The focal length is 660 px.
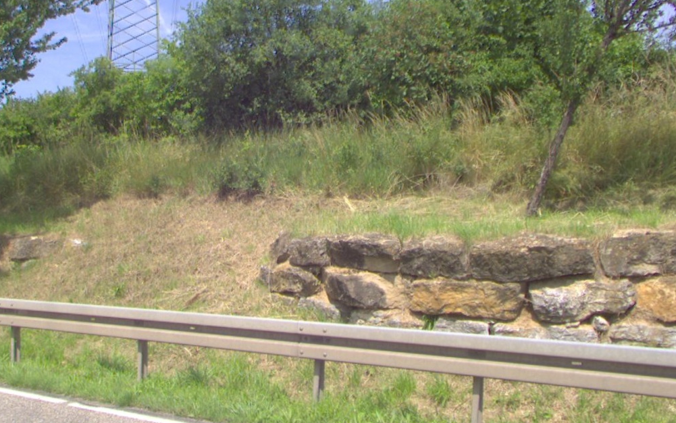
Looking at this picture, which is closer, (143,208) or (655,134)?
(655,134)

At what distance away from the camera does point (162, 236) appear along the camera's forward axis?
37.3 feet

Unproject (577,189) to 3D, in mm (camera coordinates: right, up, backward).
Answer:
(3093, 271, -9289)

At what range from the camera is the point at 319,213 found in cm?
1065

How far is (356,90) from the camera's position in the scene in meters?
12.8

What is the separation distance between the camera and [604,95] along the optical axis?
1169 cm

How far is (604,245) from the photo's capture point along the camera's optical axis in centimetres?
687

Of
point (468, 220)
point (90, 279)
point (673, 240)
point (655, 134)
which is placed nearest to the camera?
point (673, 240)

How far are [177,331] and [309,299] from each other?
2.50m

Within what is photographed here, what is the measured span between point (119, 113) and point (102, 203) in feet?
15.7

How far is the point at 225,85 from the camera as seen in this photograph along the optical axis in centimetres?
1335

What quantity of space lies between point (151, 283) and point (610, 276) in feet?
20.9

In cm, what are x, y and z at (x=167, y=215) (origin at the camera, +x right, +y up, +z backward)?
(-311, -8, -1177)

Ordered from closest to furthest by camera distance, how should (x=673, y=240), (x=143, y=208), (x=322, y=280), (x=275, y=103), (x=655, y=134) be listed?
(x=673, y=240), (x=322, y=280), (x=655, y=134), (x=143, y=208), (x=275, y=103)

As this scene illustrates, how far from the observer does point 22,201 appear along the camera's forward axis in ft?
45.5

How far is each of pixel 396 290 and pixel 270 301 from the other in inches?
75.7

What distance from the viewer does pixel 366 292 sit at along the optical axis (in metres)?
7.73

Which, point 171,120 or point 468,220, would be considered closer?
point 468,220

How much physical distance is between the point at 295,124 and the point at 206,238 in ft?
11.7

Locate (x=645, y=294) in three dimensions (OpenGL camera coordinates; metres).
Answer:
(2.86, -0.76, -6.75)

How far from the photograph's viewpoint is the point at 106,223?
40.0ft

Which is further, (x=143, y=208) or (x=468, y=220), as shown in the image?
(x=143, y=208)

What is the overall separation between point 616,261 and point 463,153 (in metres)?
4.40
